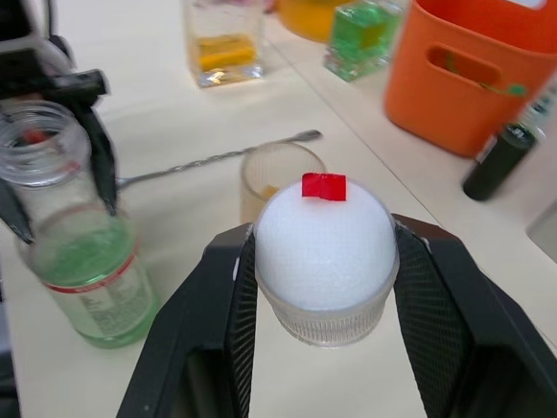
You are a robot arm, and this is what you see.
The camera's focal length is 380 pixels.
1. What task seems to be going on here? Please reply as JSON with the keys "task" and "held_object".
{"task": "handling containers and liquids at a table, possibly mixing drinks", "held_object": "clear container with a rounded white top and a red piece on it"}
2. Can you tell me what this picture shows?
A black gripper holds a clear container with a rounded white top and a red piece on it above a pale table with glass containers of coloured liquid, a long twisted-handle spoon and an orange bin, while another black gripper is at a jar on the left.
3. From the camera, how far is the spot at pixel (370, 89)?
Estimated at 53.2 cm.
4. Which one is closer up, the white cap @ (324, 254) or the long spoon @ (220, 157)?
Should be the white cap.
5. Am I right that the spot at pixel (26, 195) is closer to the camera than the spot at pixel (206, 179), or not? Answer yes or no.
Yes.
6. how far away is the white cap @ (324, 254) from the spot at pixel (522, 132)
Roughly 35.6 cm in a straight line.
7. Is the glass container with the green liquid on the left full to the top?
No, it is only partly filled with green liquid.
